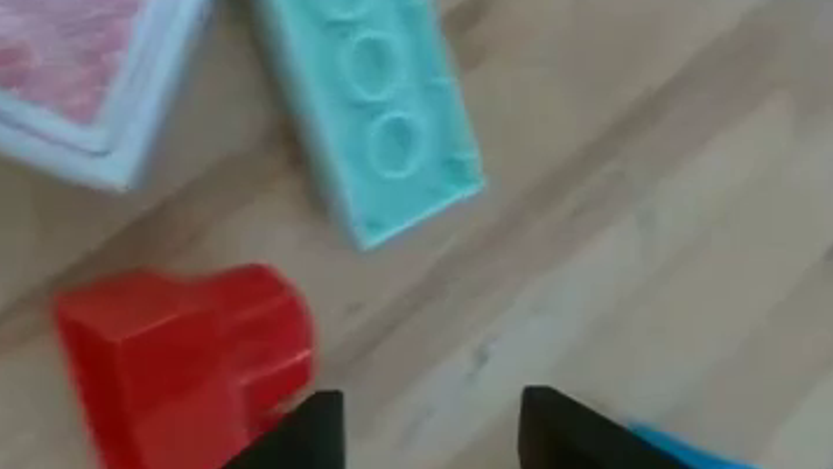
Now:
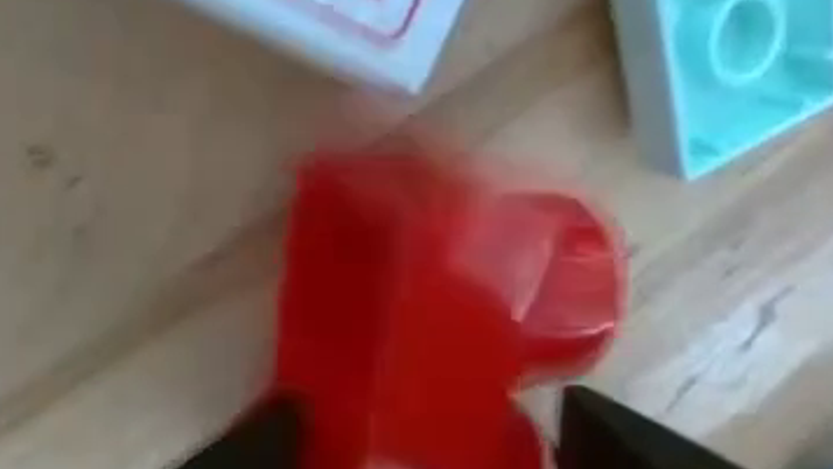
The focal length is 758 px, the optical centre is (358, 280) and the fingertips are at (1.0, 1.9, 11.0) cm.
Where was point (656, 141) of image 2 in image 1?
[342, 221]
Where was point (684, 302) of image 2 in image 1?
[407, 347]
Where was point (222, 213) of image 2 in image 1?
[1, 287]
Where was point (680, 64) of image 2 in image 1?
[347, 166]
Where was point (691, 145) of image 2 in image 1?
[365, 223]
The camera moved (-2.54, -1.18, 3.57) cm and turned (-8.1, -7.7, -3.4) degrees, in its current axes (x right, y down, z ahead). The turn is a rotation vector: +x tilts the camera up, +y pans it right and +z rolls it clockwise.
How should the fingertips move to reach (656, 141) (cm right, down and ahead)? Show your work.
In image 1: (342, 221)
Lens distortion: small
Without the rotation = (342, 221) rotated by (8.1, 7.7, 3.4) degrees = (452, 113)
Shift in x = 452 - 656 = -204 px
Pixels from centre = 452 - 358 = 94 px
Depth = (focal length * move right - pixels from centre * move ahead) / shift = (758 * (-2.54) - 94 * 3.57) / (-204) = (-1925.32 - 335.58) / (-204) = -2260.9 / (-204) = 11.1 cm
Right of the camera = (x - centre x) * depth / focal length = (656 - 358) * 11.1 / 758 = 4.4 cm
Down from the camera = (y - centre y) * depth / focal length = (141 - 280) * 11.1 / 758 = -2.0 cm
From the fingertips = (right, down, depth) - fingertips = (4.4, -2.0, 11.1) - (1.0, 1.9, 11.0) = (3.4, -3.9, 0.1) cm
Between the fingers? no
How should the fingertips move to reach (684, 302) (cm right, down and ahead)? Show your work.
In image 1: (407, 347)
Lens distortion: small
Without the rotation = (407, 347) rotated by (8.1, 7.7, 3.4) degrees = (510, 246)
Shift in x = 510 - 684 = -174 px
Pixels from centre = 510 - 358 = 152 px
Depth = (focal length * move right - pixels from centre * move ahead) / shift = (758 * (-2.54) - 152 * 3.57) / (-174) = (-1925.32 - 542.64) / (-174) = -2467.96 / (-174) = 14.2 cm
Right of the camera = (x - centre x) * depth / focal length = (684 - 358) * 14.2 / 758 = 6.1 cm
Down from the camera = (y - centre y) * depth / focal length = (302 - 280) * 14.2 / 758 = 0.4 cm
From the fingertips = (right, down, depth) - fingertips = (6.1, 0.4, 14.2) - (1.0, 1.9, 11.0) = (5.1, -1.5, 3.2) cm
Between the fingers? no
